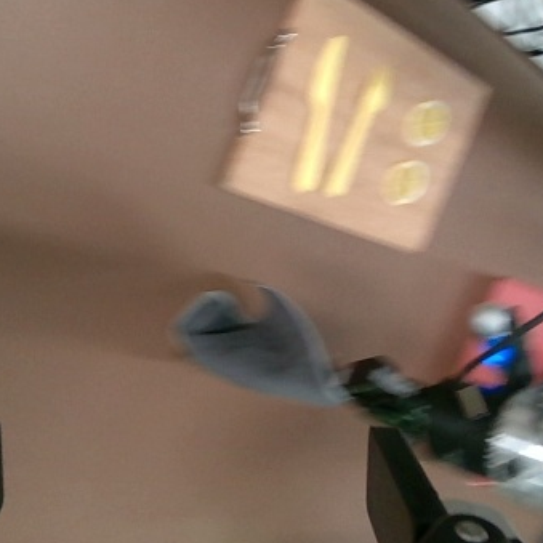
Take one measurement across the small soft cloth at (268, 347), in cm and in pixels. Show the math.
Real size ≈ 10.6 cm
Edges: (251, 388), (289, 302)
Apparent size = √((289 − 251)² + (388 − 302)²) = 94 px
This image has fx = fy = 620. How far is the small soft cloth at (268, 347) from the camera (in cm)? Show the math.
Depth = focal length × real size ÷ apparent size = 620 × 10.6 ÷ 94 = 69.9 cm
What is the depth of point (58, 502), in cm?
69.3
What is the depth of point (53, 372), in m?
0.64
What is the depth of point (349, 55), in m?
0.70
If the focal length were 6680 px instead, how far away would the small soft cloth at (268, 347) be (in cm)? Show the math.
Depth = focal length × real size ÷ apparent size = 6680 × 10.6 ÷ 94 = 753.3 cm
